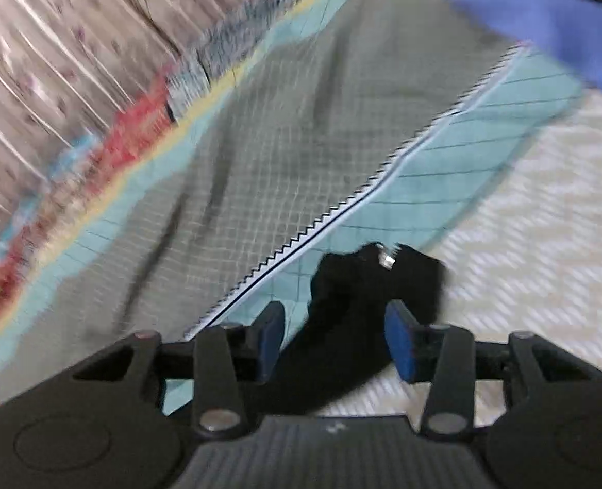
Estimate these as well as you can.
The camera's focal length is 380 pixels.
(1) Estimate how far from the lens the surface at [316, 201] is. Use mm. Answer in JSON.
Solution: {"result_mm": 327}
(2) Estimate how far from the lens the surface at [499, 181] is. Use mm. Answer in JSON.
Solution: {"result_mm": 208}
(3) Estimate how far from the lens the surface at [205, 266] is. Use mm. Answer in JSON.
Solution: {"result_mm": 387}
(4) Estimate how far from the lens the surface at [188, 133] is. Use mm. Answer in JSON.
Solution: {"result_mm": 449}
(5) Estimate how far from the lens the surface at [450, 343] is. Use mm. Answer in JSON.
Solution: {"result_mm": 84}
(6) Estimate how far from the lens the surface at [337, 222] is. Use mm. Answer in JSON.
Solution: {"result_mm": 288}
